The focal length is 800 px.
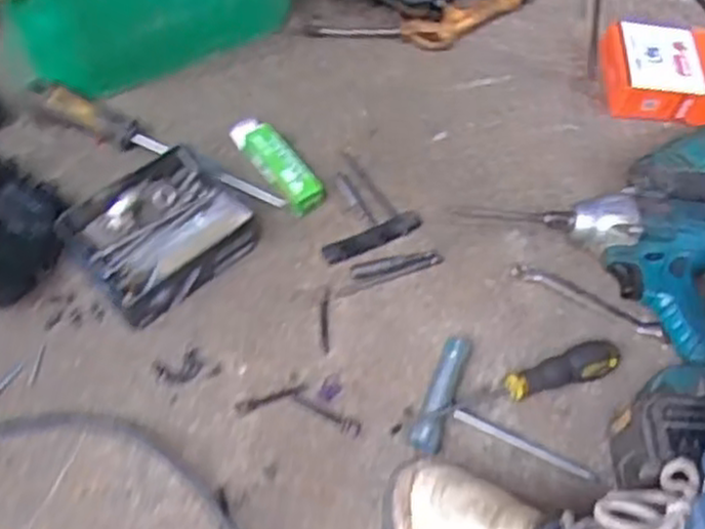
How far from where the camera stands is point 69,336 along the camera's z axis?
59.6 cm

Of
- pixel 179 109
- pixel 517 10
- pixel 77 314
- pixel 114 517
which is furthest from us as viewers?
pixel 517 10

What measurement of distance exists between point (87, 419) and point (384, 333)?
0.23 meters

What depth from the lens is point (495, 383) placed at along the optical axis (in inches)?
24.44

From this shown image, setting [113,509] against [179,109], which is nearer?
[113,509]

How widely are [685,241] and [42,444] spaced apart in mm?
515

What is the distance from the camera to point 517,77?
0.81 metres

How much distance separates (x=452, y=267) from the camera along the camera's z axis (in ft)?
2.27

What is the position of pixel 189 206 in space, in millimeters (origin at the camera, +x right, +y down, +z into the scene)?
(-131, -46, 632)

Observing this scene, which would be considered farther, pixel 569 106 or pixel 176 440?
pixel 569 106

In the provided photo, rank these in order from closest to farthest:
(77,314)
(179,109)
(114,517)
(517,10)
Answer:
(114,517), (77,314), (179,109), (517,10)

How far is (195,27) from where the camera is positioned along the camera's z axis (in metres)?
0.69

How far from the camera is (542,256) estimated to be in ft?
2.28

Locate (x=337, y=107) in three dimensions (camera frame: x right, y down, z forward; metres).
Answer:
(-0.014, -0.149, 0.753)

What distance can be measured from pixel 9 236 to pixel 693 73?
0.64 m

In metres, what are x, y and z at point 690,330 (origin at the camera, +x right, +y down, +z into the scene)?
(0.253, 0.050, 0.612)

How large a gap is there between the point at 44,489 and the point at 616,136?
0.59 metres

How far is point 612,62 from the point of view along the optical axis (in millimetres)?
781

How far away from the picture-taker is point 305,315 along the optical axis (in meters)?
0.63

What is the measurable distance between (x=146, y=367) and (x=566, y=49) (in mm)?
533

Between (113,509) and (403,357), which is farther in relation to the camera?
(403,357)

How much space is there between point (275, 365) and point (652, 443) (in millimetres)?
273

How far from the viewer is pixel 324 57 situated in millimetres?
779
